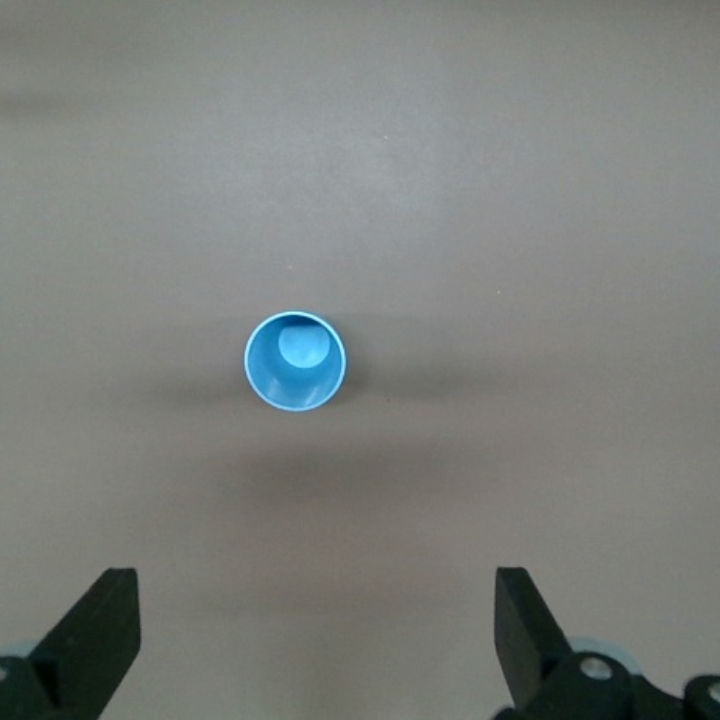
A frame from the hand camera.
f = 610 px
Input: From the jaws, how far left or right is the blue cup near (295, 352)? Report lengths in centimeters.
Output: 4.9 cm to the left
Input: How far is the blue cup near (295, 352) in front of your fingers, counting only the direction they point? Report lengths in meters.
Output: 0.414 m
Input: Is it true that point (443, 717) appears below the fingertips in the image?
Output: yes
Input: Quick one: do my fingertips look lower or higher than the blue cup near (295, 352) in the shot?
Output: lower
